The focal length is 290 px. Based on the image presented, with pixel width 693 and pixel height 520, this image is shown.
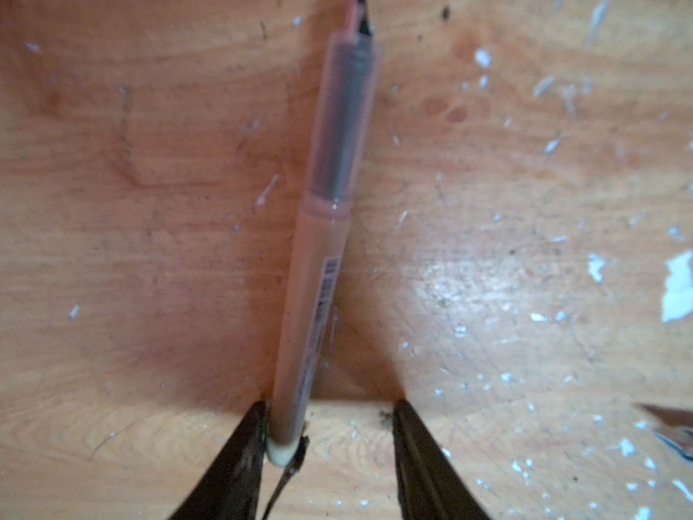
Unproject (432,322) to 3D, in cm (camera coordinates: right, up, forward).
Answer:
(2.4, -1.6, 8.5)

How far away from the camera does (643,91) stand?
64 millimetres

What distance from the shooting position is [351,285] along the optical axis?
0.080 metres

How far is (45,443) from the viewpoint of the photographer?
0.102m

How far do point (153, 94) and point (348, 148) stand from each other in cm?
4.3

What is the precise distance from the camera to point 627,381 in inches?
3.80

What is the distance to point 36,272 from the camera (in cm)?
7.5

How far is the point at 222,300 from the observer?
0.263ft

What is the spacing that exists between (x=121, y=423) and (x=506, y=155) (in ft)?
0.461

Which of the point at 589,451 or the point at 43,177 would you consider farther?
the point at 589,451

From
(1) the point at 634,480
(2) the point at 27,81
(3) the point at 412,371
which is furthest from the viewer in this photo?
(1) the point at 634,480

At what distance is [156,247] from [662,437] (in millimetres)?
168

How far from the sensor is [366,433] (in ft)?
0.339

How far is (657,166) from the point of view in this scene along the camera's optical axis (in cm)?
7.0

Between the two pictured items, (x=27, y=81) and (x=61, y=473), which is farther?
(x=61, y=473)

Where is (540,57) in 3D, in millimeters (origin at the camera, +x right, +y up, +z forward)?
(39, 38, 60)

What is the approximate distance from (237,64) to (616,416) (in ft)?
0.481
